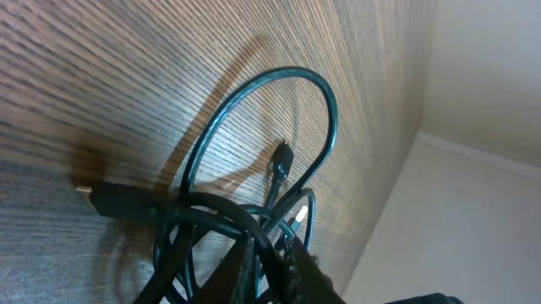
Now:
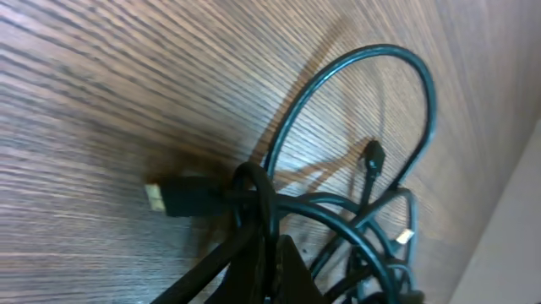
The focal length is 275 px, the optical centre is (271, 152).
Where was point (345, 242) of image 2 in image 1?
hidden
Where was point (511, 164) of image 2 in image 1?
[398, 166]
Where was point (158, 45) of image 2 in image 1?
[68, 74]
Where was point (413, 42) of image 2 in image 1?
[325, 70]
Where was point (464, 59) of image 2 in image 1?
[365, 84]
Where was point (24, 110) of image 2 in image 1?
out of view
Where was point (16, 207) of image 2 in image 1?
out of view
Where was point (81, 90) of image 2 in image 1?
out of view
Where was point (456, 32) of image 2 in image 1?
[359, 62]
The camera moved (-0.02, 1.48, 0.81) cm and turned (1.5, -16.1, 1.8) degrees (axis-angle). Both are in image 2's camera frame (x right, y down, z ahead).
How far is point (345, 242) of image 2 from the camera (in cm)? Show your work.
In image 1: hidden, so can't triangulate
Estimated depth ≈ 20.3 cm
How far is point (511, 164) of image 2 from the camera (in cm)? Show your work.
In image 1: (398, 166)
Lens distortion: small
With the camera's turn undone = (398, 166) rotated by (-1.5, 16.1, -1.8) degrees = (510, 171)
Parallax in y = 171 - 164 = 7 px, too small to triangulate
Estimated depth ≈ 59.9 cm
